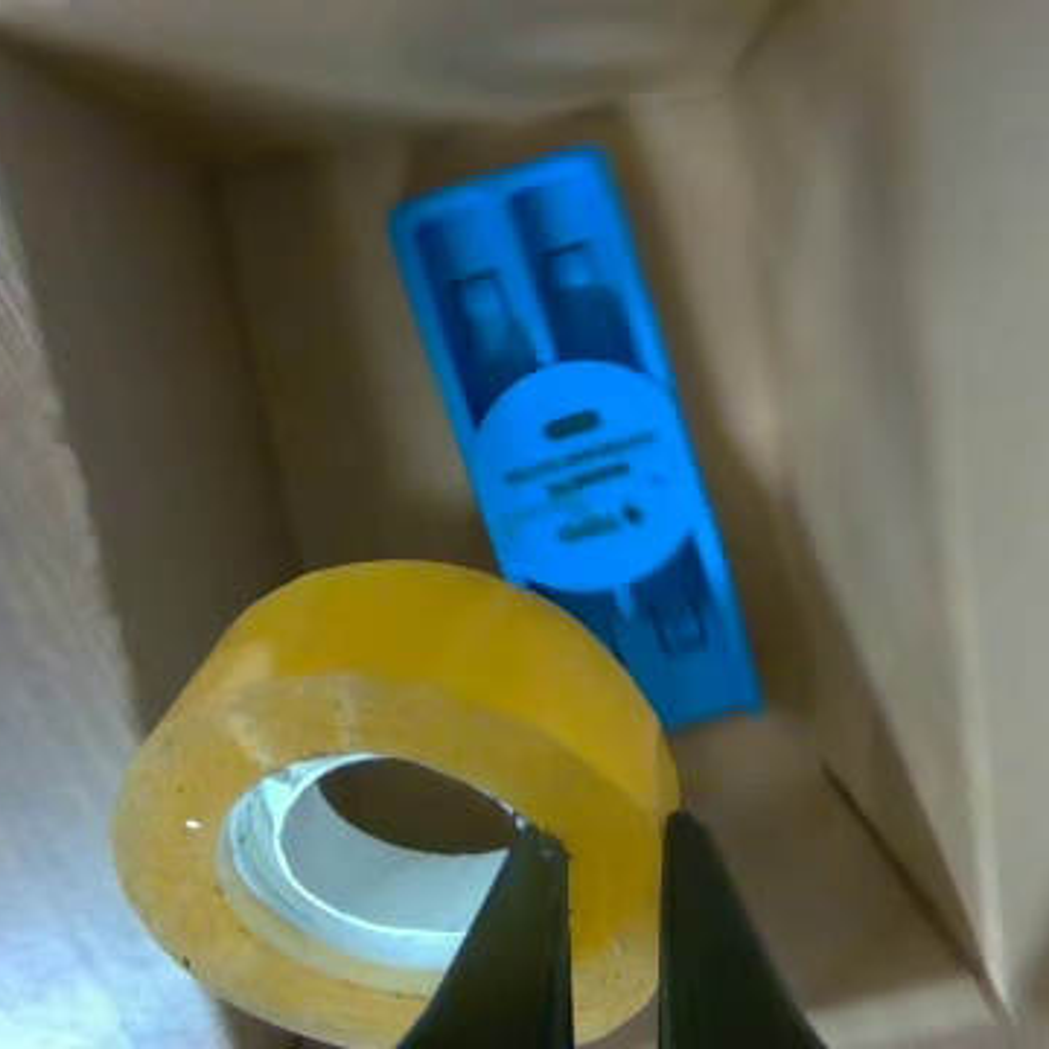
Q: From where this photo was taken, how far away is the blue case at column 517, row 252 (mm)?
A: 223 mm
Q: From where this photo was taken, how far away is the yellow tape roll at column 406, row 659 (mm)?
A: 87 mm
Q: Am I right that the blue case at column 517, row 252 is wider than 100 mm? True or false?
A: false
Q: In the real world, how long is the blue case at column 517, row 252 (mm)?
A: 142 mm
